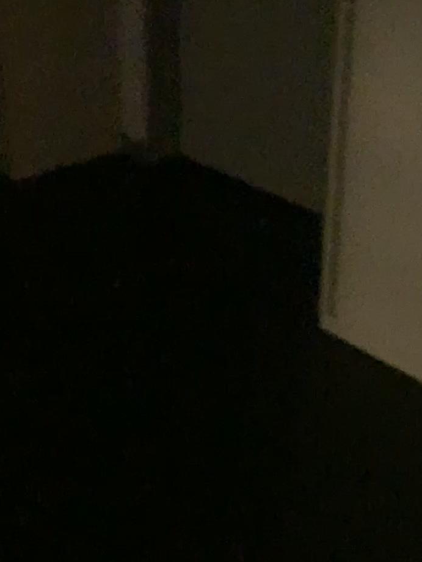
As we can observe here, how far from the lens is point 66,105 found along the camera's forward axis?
3747mm

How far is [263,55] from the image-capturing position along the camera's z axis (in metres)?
3.37

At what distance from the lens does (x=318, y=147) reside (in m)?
3.33

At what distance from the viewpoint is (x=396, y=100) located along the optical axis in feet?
7.54

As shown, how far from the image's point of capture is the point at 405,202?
2.38m

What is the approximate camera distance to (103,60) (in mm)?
3756
